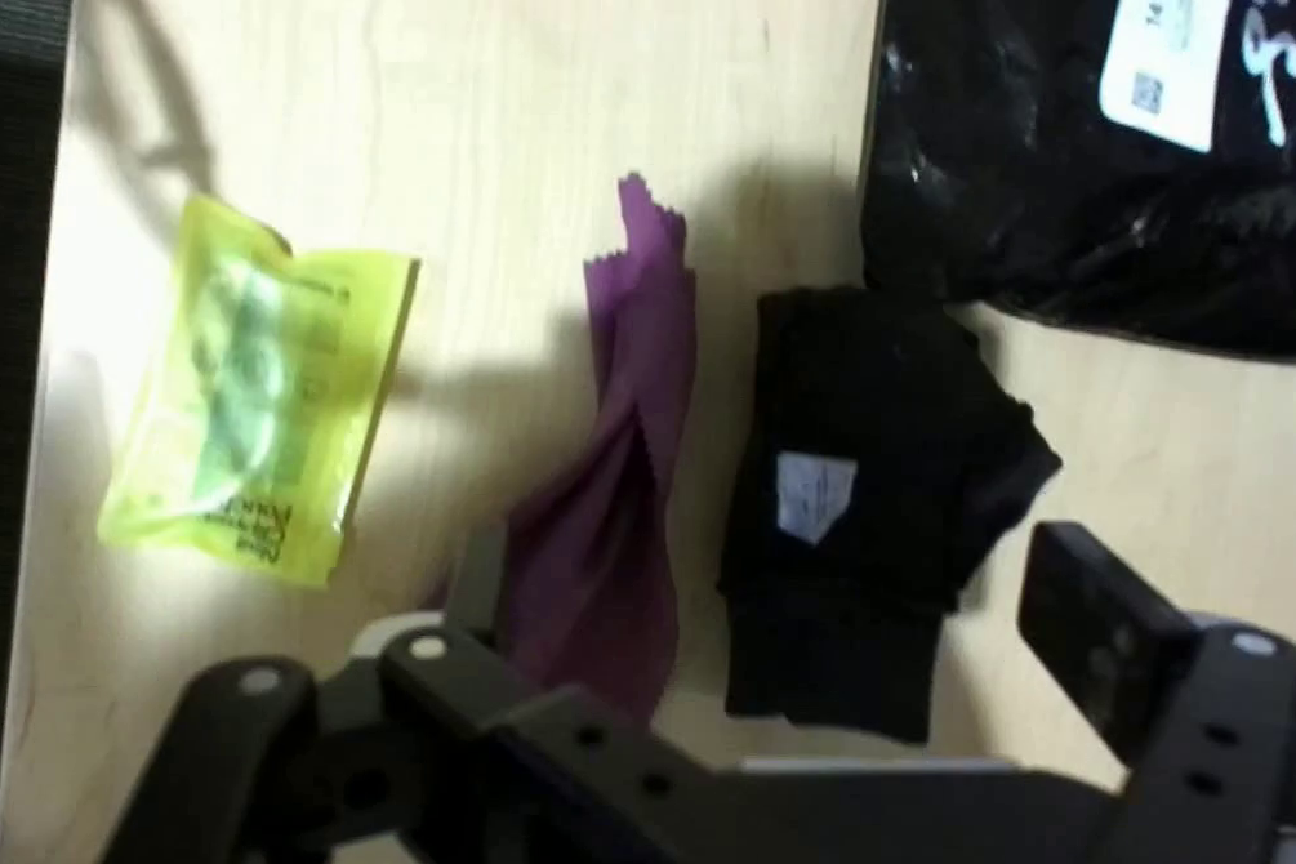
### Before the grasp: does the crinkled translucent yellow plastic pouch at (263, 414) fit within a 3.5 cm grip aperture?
No

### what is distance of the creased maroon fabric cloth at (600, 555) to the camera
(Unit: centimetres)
Around 29.4 cm

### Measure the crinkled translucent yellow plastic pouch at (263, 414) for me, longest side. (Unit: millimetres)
Around 91 mm

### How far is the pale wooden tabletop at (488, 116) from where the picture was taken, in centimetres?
Around 28.5 cm

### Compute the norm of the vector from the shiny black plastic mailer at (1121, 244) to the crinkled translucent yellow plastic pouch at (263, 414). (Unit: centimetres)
Around 27.5 cm

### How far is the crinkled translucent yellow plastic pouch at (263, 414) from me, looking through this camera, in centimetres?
Around 27.2 cm

